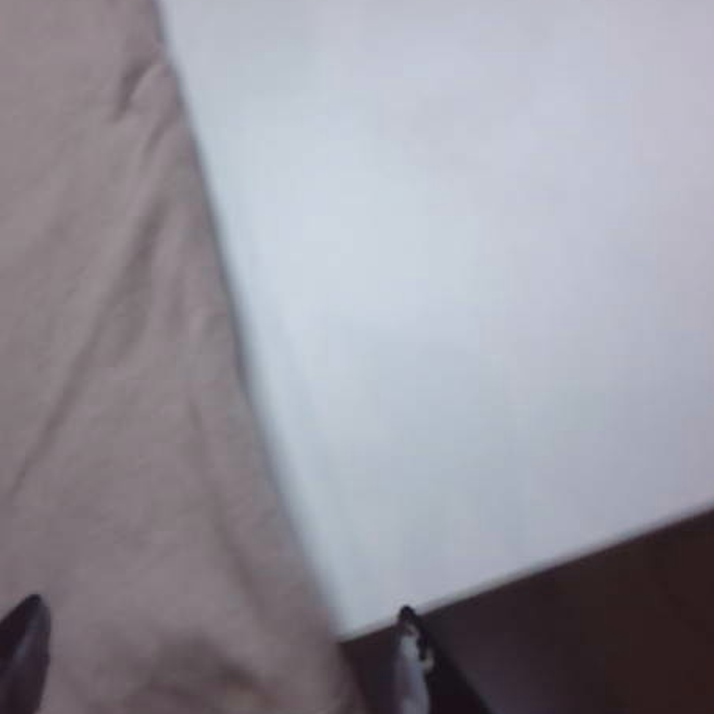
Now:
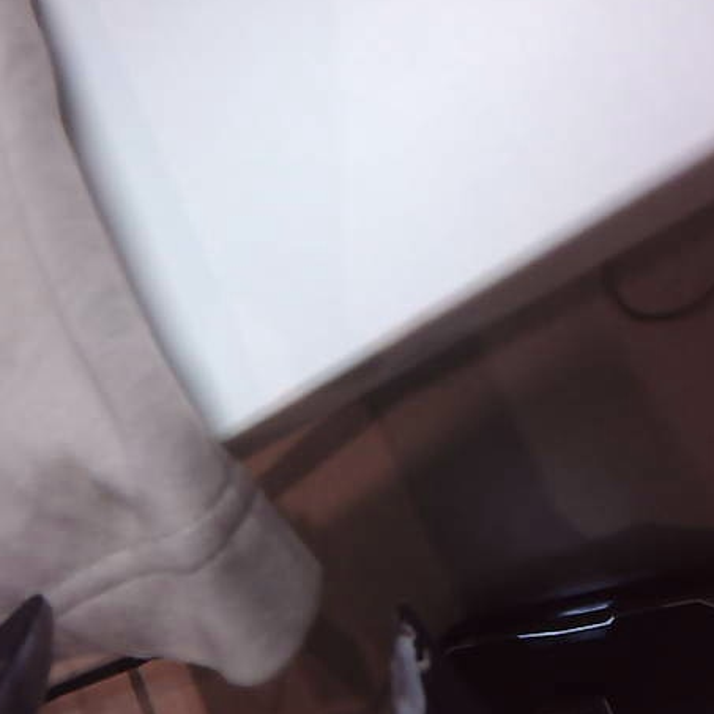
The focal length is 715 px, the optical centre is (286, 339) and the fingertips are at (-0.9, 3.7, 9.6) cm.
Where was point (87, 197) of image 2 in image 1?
[254, 435]
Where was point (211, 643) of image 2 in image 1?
out of view
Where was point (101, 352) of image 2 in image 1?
[262, 560]
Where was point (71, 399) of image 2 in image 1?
[210, 589]
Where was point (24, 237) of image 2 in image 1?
[181, 447]
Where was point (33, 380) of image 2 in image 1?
[169, 566]
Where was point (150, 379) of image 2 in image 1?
[301, 587]
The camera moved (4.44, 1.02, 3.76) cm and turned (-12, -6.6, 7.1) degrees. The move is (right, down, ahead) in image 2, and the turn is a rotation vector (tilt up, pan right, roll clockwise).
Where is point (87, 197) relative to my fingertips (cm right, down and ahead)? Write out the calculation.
In image 1: (254, 435)
Lens distortion: small
Corrected for the turn = (254, 435) rotated by (12, 6.6, -7.1) degrees = (339, 283)
Shift in x = 339 - 87 = 252 px
Pixels from centre = 339 - 286 = 53 px
Depth = (focal length * move right - pixels from centre * move ahead) / shift = (715 * 4.44 - 53 * 3.76) / 252 = (3174.6 - 199.28) / 252 = 2975.32 / 252 = 11.8 cm
Right of the camera = (x - centre x) * depth / focal length = (87 - 286) * 11.8 / 715 = -3.3 cm
Down from the camera = (y - centre y) * depth / focal length = (197 - 339) * 11.8 / 715 = -2.3 cm
From the fingertips = (right, down, depth) - fingertips = (-3.3, -2.3, 11.8) - (-0.9, 3.7, 9.6) = (-2.4, -6.0, 2.2) cm
Between the fingers? no
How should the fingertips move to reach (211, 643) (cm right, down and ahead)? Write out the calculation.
In image 1: out of view, so can't triangulate
Estimated depth ≈ 11.7 cm
Right of the camera = (x - centre x) * depth / focal length = (211 - 286) * 11.7 / 715 = -1.2 cm
Down from the camera = (y - centre y) * depth / focal length = (643 - 339) * 11.7 / 715 = 5.0 cm
From the fingertips = (right, down, depth) - fingertips = (-1.2, 5.0, 11.7) - (-0.9, 3.7, 9.6) = (-0.3, 1.3, 2.1) cm
Between the fingers? no
